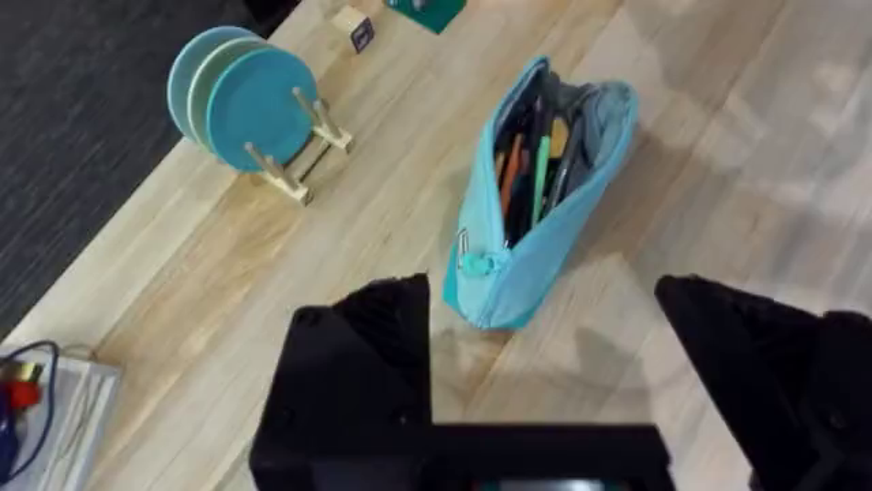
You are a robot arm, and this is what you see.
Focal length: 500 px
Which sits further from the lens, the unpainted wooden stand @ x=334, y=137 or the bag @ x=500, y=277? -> Measured from the camera, the farther of the bag @ x=500, y=277 and the unpainted wooden stand @ x=334, y=137 is the unpainted wooden stand.
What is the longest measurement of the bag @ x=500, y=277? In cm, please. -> The estimate for the length of the bag @ x=500, y=277 is 23 centimetres.
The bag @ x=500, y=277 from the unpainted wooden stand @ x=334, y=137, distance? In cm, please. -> From the bag @ x=500, y=277 to the unpainted wooden stand @ x=334, y=137 it is 24 centimetres.
